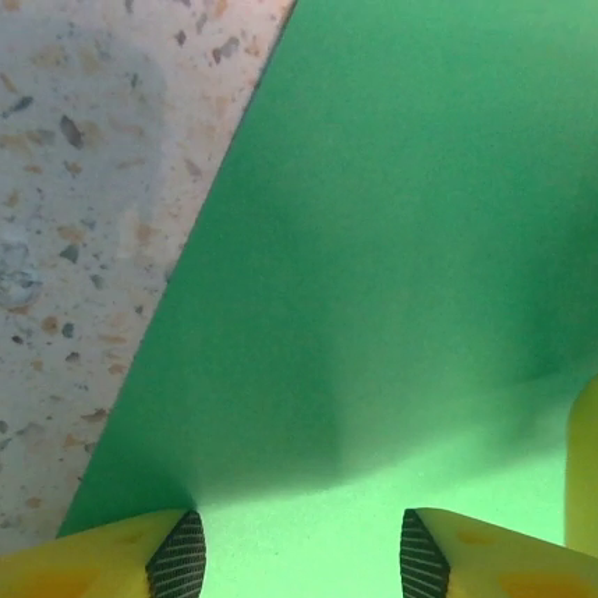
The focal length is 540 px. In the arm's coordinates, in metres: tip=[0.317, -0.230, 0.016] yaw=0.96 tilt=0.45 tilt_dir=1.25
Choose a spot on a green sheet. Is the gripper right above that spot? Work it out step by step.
Green sheet: at (443, 251)
Going straight down, the gripper lands at: (283, 513)
Offset right in the picture ≈ 0.029 m
Offset up in the picture ≈ 0.045 m
Picture right, in the arm's axes = (cos(yaw), sin(yaw)) = (cos(0.96), sin(0.96)) = (0.574, 0.819)
Picture up, in the arm's axes = (-sin(yaw), cos(yaw)) = (-0.819, 0.574)
Move = offset right × picture right + offset up × picture up = 0.029 × (0.574, 0.819) + 0.045 × (-0.819, 0.574) = (-0.020, 0.050) m
Goal = tip + move = (0.317, -0.230) + (-0.020, 0.050) = (0.297, -0.180) m
Length of the move = √((-0.020)² + 0.050²) = 0.054 m
Lined up (within 0.02 m)? 0.054 ≥ 0.02, so no
